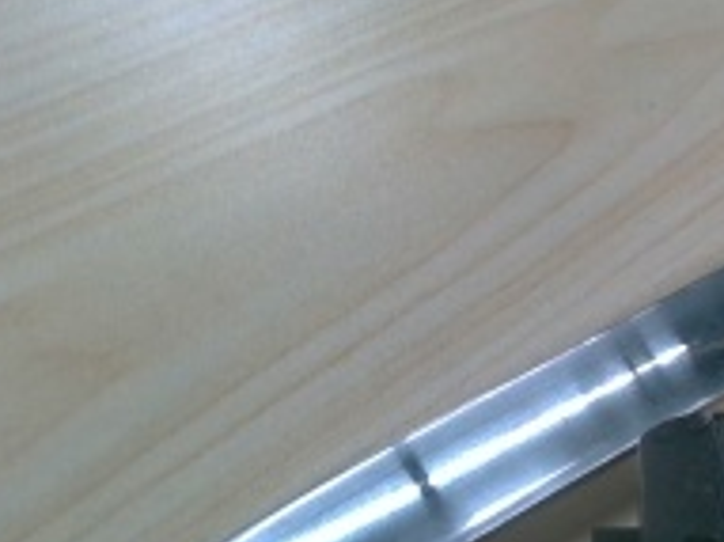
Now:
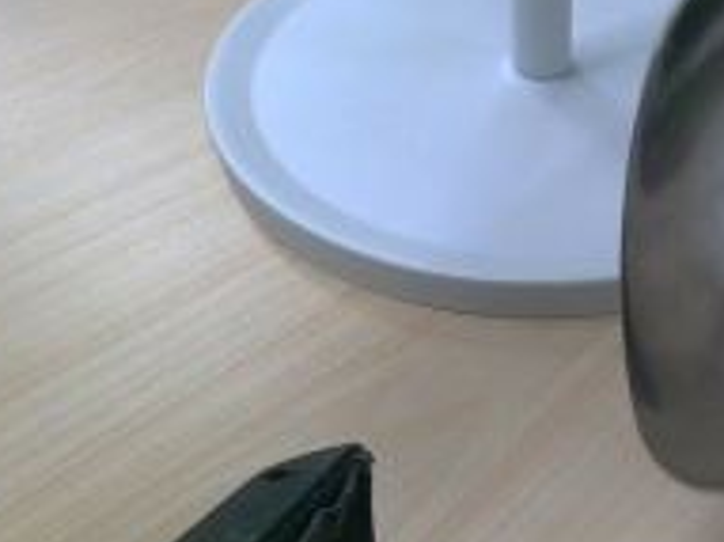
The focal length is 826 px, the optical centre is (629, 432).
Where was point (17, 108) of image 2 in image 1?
out of view
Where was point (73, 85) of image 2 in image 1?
out of view
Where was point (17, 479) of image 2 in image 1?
[159, 35]
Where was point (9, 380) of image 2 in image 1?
out of view
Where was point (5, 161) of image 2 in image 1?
out of view
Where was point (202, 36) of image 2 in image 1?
out of view
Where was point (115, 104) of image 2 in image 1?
out of view
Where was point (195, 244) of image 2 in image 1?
out of view
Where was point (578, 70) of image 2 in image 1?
out of view
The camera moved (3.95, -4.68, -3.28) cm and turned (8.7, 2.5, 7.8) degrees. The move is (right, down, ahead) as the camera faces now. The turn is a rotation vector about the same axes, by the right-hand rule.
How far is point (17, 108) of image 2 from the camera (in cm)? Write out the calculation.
Match in image 1: out of view, so can't triangulate
Estimated depth ≈ 26.0 cm
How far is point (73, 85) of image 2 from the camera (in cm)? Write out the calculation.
Match in image 1: out of view, so can't triangulate
Estimated depth ≈ 26.9 cm
